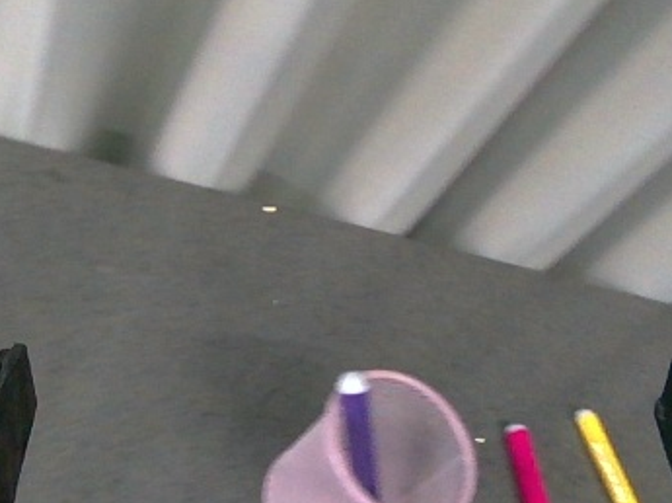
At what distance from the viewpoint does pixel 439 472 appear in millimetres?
450

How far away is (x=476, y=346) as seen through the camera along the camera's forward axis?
0.65m

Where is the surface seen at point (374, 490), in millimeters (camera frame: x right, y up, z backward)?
(21, -132, -439)

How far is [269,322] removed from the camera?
0.56 m

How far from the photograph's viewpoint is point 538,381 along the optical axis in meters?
0.66

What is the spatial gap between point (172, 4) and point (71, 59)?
0.08m

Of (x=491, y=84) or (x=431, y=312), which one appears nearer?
(x=491, y=84)

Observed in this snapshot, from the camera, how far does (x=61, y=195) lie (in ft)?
1.78

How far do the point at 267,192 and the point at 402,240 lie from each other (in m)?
0.13

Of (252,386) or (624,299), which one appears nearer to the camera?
(252,386)

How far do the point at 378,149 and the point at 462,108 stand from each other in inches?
3.24

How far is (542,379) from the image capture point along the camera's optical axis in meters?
0.67

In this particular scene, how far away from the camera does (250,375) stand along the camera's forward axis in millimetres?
525

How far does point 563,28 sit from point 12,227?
1.306ft

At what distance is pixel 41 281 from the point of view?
0.49 metres

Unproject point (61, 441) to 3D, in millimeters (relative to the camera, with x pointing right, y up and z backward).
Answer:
(-156, -108, -434)

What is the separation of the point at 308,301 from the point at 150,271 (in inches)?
4.87

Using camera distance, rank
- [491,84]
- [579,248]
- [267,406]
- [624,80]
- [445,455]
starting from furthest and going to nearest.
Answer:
[579,248]
[624,80]
[491,84]
[267,406]
[445,455]

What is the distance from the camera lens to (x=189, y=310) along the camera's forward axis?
0.53 meters

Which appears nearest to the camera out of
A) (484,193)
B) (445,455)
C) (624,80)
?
(445,455)

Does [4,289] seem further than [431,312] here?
No

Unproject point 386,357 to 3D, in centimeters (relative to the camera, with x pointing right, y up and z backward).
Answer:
(3.7, -7.9, -59.5)

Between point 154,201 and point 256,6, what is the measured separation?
17.5 cm
